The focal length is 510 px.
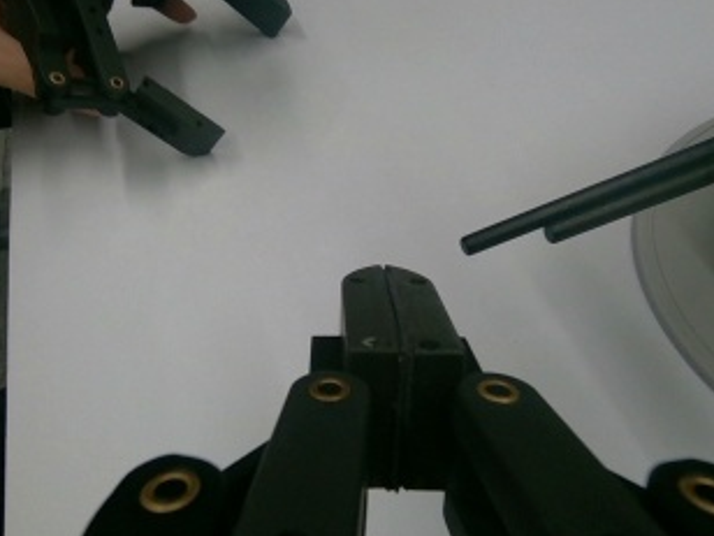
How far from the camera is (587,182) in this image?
20.6 centimetres

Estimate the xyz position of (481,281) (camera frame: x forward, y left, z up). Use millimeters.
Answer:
(186, -45, -5)

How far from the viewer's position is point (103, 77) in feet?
0.660

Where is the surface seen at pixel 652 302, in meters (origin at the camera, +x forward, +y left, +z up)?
(0.172, -0.099, -0.012)

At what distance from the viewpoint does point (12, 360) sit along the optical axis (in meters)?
0.190

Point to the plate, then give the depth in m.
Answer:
(698,328), 0.163 m

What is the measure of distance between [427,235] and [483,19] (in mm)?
145

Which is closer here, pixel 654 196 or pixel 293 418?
pixel 293 418

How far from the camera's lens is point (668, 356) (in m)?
0.164

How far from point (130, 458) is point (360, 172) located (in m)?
0.143

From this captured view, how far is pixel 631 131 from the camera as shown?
0.217 metres

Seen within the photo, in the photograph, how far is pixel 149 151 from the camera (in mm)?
247

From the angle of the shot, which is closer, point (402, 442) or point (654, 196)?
point (402, 442)

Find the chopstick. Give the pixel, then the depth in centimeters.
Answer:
[643,175], 11.3 centimeters

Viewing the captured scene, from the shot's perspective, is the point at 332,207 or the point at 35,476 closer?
the point at 35,476

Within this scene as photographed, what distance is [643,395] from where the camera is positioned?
158 mm

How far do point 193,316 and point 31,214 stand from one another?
111 millimetres

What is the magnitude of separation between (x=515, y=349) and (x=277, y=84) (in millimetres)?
182

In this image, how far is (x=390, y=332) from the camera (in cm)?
8.1
